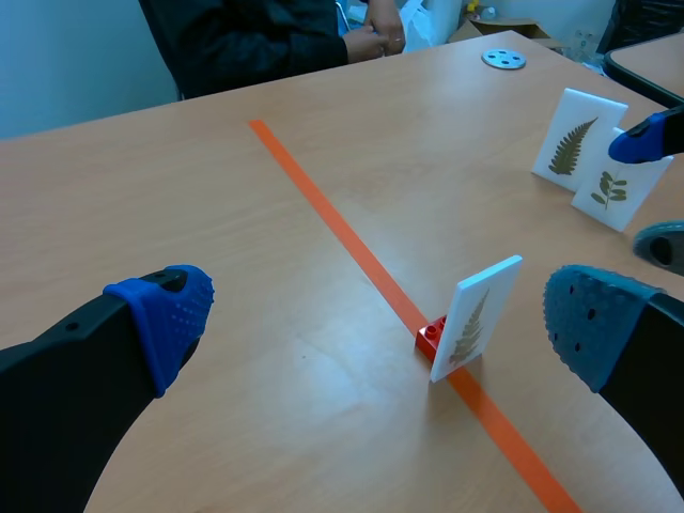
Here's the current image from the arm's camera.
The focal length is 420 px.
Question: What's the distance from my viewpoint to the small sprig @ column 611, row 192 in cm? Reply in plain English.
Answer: About 44.1 cm.

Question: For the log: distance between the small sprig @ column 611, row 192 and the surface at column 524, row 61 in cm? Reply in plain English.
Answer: I get 38.1 cm.

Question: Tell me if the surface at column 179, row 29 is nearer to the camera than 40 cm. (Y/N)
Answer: N

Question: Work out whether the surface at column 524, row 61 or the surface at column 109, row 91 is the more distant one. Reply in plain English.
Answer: The surface at column 109, row 91, by depth.

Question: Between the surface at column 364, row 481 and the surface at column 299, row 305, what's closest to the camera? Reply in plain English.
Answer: The surface at column 364, row 481 is closest.

